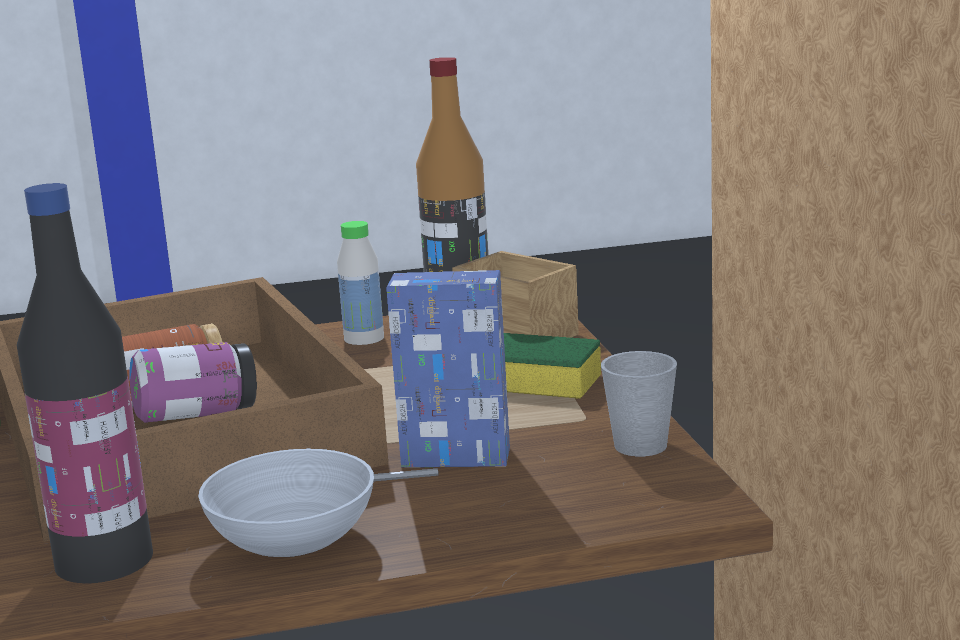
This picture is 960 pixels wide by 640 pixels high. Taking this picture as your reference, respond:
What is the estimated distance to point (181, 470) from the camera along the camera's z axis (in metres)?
1.18

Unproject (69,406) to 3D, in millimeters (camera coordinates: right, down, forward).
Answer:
(-301, 63, 1028)

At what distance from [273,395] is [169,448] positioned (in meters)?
0.27

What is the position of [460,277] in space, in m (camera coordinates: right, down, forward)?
(-0.017, -0.037, 1.205)

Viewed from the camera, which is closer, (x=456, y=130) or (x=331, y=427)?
(x=331, y=427)

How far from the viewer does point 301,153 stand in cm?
420.0

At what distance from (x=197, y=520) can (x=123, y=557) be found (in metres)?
0.10

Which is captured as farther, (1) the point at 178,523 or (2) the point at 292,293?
(2) the point at 292,293

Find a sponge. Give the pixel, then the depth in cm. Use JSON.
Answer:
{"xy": [551, 364], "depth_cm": 137.3}

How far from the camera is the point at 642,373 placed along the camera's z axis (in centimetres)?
126.8

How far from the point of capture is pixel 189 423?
1173mm

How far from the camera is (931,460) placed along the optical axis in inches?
49.96

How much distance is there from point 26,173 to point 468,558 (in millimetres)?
3309

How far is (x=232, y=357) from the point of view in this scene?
4.445 ft

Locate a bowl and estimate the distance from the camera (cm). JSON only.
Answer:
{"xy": [287, 497], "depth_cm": 116.6}

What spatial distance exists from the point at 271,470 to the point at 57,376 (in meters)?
0.22

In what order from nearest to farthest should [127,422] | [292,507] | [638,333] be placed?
[127,422] < [292,507] < [638,333]

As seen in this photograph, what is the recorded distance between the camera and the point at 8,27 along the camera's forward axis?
392.9 cm

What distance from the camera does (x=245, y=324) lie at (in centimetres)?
157.6
